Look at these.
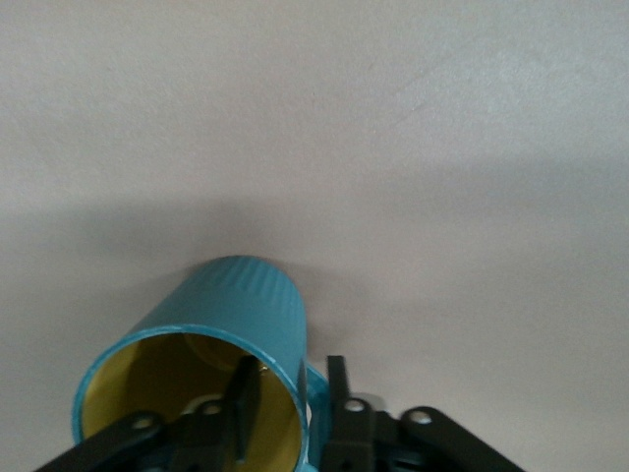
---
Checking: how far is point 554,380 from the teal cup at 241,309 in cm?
19.8 centimeters
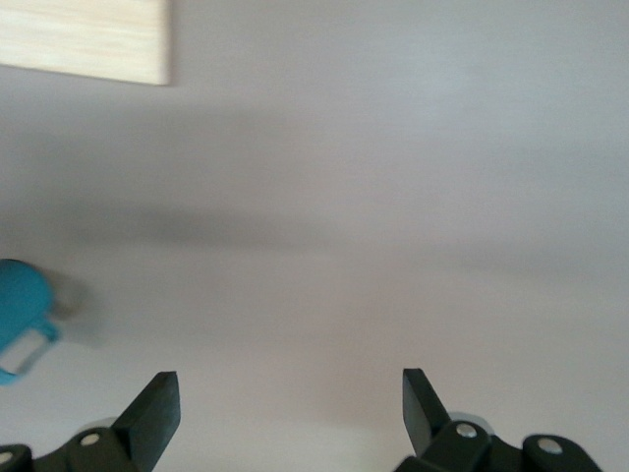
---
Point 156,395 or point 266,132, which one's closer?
Point 156,395
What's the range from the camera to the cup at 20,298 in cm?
35.5 centimeters
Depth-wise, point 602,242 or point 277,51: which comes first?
Point 277,51
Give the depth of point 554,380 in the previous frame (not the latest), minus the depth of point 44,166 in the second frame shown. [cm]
-13.1 centimeters
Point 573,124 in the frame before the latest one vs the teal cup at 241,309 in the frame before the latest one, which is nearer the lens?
The teal cup at 241,309 in the frame before the latest one
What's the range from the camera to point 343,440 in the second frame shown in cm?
47.7 centimeters
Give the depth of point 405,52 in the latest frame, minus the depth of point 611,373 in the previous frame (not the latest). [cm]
10.4 centimeters
